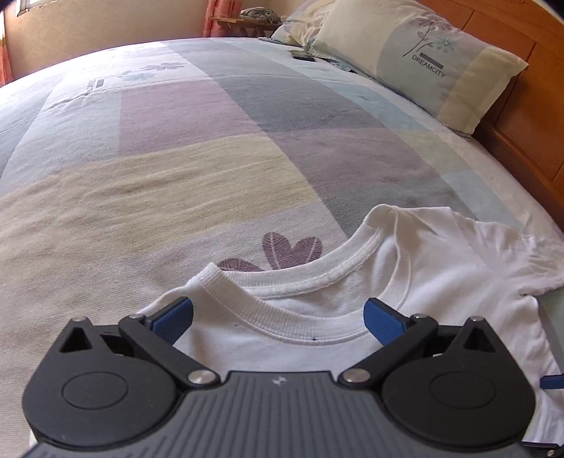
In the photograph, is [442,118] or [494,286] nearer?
[494,286]

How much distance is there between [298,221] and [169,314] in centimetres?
14.0

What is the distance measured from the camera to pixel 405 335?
0.261 feet

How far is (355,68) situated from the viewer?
663mm

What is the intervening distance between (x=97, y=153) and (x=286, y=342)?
26.6 centimetres

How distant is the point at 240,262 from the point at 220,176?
98 mm

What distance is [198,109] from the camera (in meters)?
0.34

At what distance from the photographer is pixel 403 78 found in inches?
22.34

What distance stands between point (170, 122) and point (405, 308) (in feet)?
1.09

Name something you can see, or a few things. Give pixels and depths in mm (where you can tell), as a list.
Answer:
- headboard [522,116]
- ribbed collar [300,282]: 180 mm
- bedsheet [176,148]: 258 mm

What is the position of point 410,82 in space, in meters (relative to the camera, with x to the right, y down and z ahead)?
(0.355, -0.423, 0.560)

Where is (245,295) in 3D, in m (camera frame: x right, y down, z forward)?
(-0.020, 0.034, 0.150)

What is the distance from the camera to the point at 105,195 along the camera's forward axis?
0.19m

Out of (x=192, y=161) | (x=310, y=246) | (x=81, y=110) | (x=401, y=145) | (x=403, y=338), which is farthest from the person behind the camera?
(x=401, y=145)

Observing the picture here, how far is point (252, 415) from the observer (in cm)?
4.8

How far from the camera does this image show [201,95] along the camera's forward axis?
0.38m

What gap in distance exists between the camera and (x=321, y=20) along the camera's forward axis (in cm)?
64.9

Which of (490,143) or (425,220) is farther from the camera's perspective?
(490,143)
